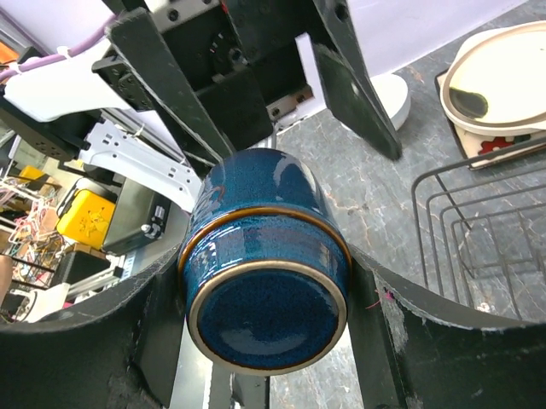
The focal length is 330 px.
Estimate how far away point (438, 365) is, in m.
0.06
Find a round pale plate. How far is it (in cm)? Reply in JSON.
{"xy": [493, 89], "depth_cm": 46.7}
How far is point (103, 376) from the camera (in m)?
0.07
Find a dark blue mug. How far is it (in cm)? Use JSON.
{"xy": [264, 263], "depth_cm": 9.5}
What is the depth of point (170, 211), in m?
0.91
